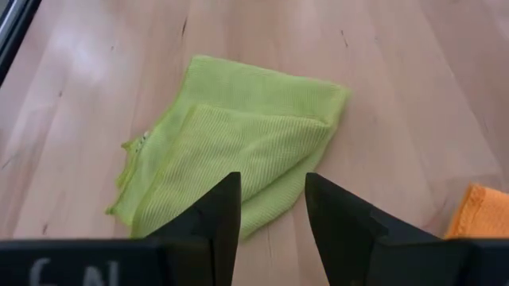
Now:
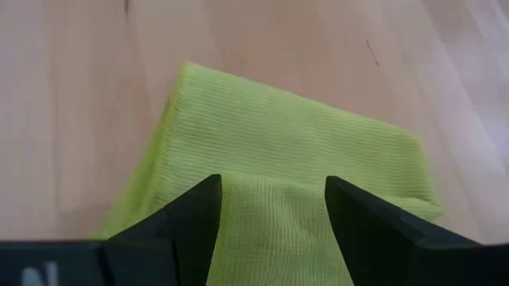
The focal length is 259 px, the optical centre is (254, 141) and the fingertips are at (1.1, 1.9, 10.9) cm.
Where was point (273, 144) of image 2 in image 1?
[235, 92]
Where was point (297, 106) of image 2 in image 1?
[258, 75]
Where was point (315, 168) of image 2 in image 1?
[256, 104]
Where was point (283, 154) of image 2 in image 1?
[240, 97]
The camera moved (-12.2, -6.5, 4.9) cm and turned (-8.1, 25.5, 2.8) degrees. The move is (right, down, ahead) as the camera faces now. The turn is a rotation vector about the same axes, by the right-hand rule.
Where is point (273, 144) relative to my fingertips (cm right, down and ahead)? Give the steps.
Match in image 1: (235, 92)
Lens distortion: small
Corrected for the turn = (235, 92) rotated by (8.1, -25.5, -2.8) degrees = (98, 46)
Shift in x = 98 - 273 = -175 px
Pixels from centre = 98 - 254 = -156 px
Depth = (focal length · move right - pixels from centre · move ahead) / shift = (259 · (-12.2) - (-156) · 4.9) / (-175) = (-3159.8 - (-764.4)) / (-175) = -2395.4 / (-175) = 13.7 cm
Right of the camera = (x - centre x) · depth / focal length = (273 - 254) · 13.7 / 259 = 1.0 cm
Down from the camera = (y - centre y) · depth / focal length = (144 - 141) · 13.7 / 259 = 0.2 cm
Offset = (right, down, depth) - fingertips = (1.0, 0.2, 13.7) - (1.1, 1.9, 10.9) = (-0.1, -1.7, 2.8) cm
Is that point where the fingertips would close? no
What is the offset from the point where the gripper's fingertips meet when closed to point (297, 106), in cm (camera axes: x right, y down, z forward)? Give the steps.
Match in image 1: (258, 75)
Lens distortion: small
Corrected for the turn = (258, 75) rotated by (8.1, -25.5, -2.8) degrees = (127, 27)
Shift in x = 127 - 297 = -170 px
Pixels from centre = 127 - 254 = -127 px
Depth = (focal length · move right - pixels from centre · move ahead) / shift = (259 · (-12.2) - (-127) · 4.9) / (-170) = (-3159.8 - (-622.3)) / (-170) = -2537.5 / (-170) = 14.9 cm
Right of the camera = (x - centre x) · depth / focal length = (297 - 254) · 14.9 / 259 = 2.5 cm
Down from the camera = (y - centre y) · depth / focal length = (106 - 141) · 14.9 / 259 = -2.0 cm
Offset = (right, down, depth) - fingertips = (2.5, -2.0, 14.9) - (1.1, 1.9, 10.9) = (1.4, -3.9, 4.0) cm
Is that point where the fingertips would close? no
